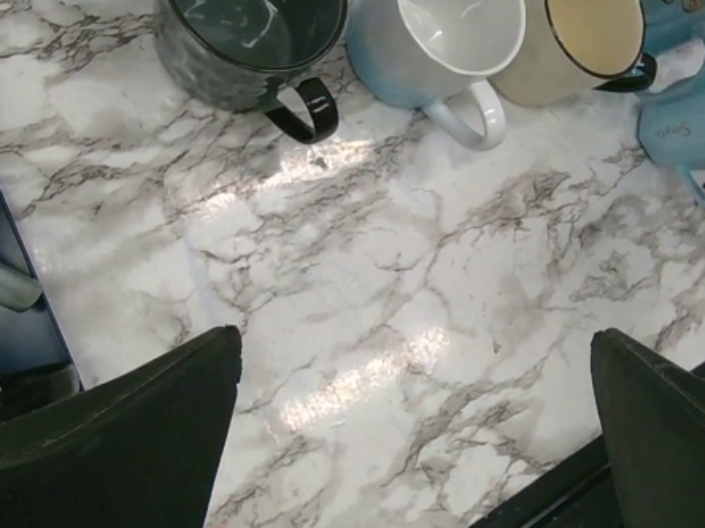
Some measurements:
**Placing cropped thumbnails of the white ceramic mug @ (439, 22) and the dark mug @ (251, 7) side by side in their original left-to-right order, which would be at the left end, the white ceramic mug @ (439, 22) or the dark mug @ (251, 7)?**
the dark mug

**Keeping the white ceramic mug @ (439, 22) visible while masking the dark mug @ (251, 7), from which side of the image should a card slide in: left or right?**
left

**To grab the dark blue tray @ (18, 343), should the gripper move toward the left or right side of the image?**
left

